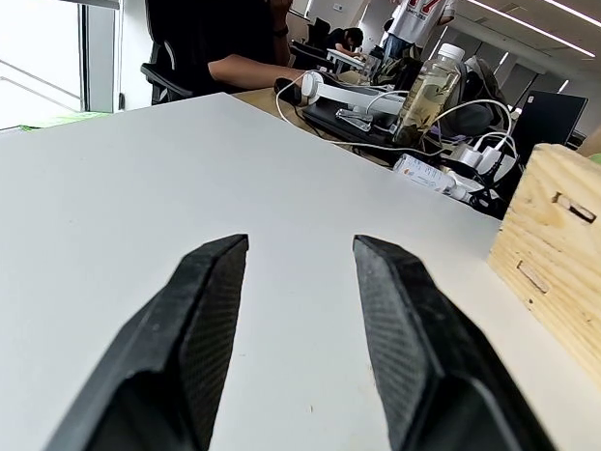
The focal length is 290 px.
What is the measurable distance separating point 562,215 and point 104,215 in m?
0.377

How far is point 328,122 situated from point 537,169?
0.386 metres

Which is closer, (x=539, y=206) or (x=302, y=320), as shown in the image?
(x=302, y=320)

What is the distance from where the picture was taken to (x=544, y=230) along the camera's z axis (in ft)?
0.916

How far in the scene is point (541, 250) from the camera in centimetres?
28.0

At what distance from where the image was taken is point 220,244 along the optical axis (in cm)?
8.2

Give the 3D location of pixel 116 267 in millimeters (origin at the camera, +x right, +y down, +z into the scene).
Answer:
(-108, 25, 172)

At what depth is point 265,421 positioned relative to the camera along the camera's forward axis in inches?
5.09

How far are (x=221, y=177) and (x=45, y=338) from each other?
0.197 m

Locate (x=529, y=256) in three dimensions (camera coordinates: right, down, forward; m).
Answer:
(0.230, 0.031, 0.292)

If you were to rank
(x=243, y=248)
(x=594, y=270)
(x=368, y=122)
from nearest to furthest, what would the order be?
(x=243, y=248) < (x=594, y=270) < (x=368, y=122)

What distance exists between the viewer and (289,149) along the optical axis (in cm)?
42.3

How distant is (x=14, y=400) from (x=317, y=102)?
68.4 cm

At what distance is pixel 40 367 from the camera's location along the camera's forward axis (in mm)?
118

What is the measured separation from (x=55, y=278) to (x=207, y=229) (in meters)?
0.094

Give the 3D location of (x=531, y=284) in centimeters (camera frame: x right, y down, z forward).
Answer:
(22.9, 5.8, 28.7)

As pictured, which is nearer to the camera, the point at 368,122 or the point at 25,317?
the point at 25,317

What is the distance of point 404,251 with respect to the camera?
76mm

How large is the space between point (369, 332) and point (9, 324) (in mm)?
156

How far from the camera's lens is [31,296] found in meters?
0.142

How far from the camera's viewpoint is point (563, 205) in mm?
263

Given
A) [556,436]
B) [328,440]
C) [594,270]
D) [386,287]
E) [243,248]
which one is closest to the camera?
[386,287]

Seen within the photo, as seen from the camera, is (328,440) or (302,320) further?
(302,320)
